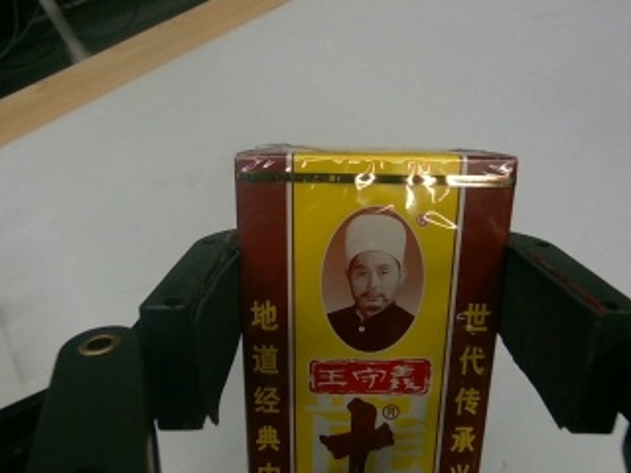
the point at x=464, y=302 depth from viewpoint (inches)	3.6
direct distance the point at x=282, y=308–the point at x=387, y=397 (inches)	1.2
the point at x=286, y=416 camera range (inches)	3.8
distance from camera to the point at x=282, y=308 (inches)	3.6
